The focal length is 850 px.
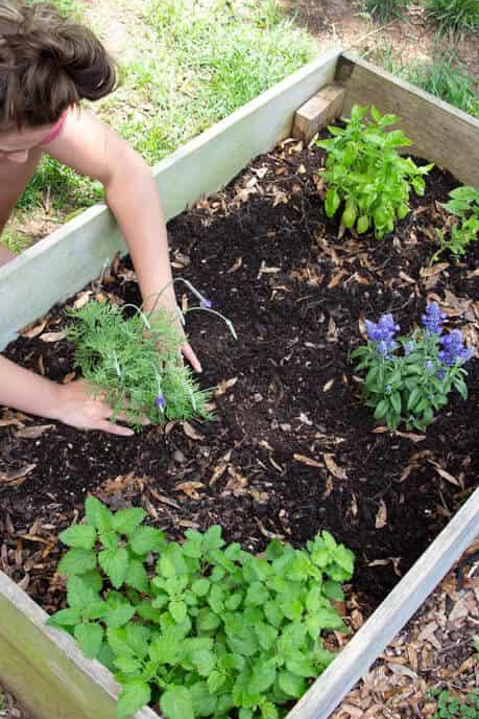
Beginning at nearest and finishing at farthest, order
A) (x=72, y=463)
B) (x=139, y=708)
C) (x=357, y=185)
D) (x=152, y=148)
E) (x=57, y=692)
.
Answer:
(x=139, y=708), (x=57, y=692), (x=72, y=463), (x=357, y=185), (x=152, y=148)

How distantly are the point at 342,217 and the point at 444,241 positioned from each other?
389mm

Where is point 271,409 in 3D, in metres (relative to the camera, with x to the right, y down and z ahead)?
(0.10, 0.15, 2.58)

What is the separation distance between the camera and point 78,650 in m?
1.77

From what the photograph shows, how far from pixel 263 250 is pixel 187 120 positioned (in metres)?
1.01

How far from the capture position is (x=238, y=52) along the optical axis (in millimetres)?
3917

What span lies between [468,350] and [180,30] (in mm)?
2361

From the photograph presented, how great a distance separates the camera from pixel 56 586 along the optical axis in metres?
2.15

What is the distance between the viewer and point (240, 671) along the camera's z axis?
5.97 ft

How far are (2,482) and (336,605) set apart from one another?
97cm

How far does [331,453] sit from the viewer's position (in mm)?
2504

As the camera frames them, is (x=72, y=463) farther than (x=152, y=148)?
No

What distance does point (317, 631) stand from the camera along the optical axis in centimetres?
188

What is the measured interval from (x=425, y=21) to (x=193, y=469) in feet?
10.2

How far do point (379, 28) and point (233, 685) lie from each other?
11.8 feet

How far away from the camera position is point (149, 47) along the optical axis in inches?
158

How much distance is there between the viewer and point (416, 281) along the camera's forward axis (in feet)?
9.82

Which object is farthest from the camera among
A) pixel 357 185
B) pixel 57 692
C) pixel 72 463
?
pixel 357 185

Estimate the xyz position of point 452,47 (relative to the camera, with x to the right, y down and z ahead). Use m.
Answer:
(1.08, -1.58, 4.37)

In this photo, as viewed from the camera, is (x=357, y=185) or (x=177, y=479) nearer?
(x=177, y=479)

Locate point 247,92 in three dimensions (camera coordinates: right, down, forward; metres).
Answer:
(0.04, -1.17, 3.74)

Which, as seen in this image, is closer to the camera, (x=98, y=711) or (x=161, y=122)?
(x=98, y=711)

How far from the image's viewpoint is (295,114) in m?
3.31
